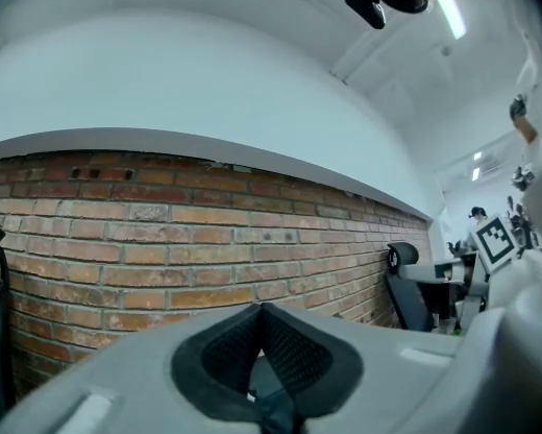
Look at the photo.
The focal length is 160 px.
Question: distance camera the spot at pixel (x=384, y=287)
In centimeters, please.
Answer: Estimated at 76.1 cm.

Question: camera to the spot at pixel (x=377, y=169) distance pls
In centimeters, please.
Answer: It's 82.0 cm away.

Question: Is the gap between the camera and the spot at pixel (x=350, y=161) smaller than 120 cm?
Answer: Yes.

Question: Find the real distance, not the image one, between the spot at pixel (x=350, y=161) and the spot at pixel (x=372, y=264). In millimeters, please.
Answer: 550 mm

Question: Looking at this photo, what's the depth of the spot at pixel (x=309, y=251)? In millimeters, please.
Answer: About 573 mm.

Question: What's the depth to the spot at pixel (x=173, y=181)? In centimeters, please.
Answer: Looks like 42.1 cm.

